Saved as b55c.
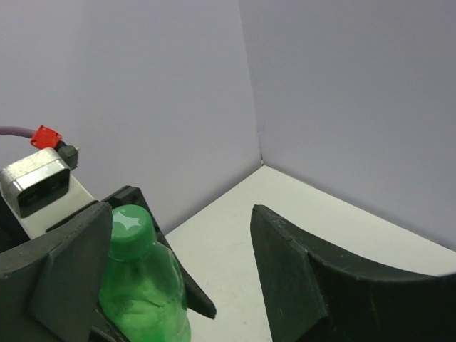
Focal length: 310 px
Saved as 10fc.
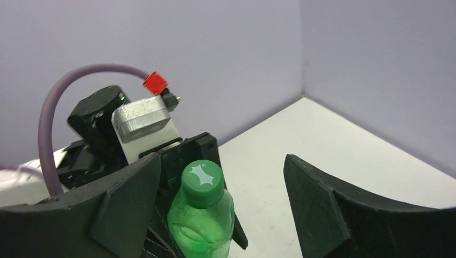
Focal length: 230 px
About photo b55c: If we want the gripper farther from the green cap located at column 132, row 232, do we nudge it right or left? Right.
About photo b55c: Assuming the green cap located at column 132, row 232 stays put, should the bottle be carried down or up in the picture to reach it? Up.
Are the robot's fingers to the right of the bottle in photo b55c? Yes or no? Yes.
